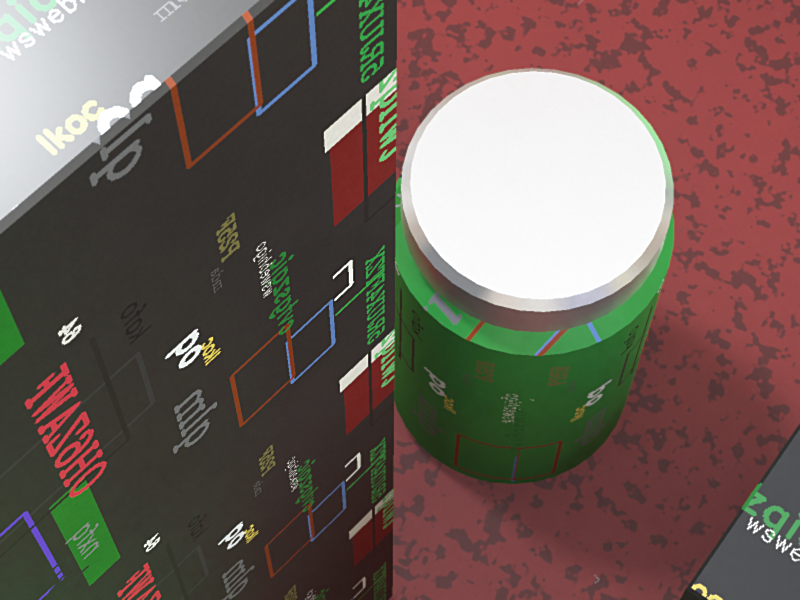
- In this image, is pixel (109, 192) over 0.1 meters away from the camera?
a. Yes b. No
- a
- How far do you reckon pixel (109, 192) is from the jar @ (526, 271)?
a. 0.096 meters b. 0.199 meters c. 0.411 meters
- b
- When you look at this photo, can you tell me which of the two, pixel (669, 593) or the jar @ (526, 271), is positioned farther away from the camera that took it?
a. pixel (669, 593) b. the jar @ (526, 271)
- a
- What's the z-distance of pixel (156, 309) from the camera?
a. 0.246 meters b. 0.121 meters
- a
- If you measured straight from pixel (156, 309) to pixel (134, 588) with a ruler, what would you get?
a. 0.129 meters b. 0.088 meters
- b
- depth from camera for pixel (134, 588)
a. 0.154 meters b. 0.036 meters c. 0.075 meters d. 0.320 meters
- d
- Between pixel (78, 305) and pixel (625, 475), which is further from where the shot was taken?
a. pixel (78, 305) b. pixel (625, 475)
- b
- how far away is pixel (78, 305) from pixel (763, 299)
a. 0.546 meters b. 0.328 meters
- b
